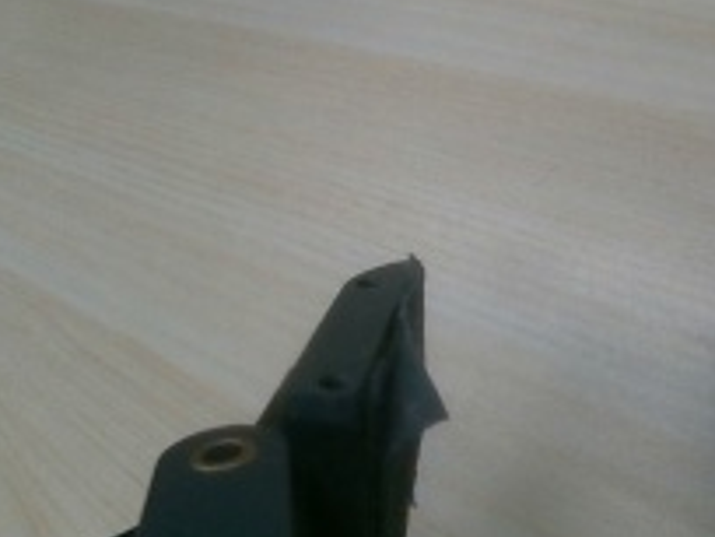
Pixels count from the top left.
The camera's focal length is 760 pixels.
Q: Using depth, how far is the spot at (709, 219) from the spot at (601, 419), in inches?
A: 1.5 in.
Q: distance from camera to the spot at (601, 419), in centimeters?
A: 11.6 cm.
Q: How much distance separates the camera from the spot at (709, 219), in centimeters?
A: 12.0 cm.
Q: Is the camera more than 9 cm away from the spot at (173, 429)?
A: Yes.
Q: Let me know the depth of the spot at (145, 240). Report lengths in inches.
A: 7.5 in.
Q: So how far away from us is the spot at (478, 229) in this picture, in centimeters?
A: 14.3 cm.
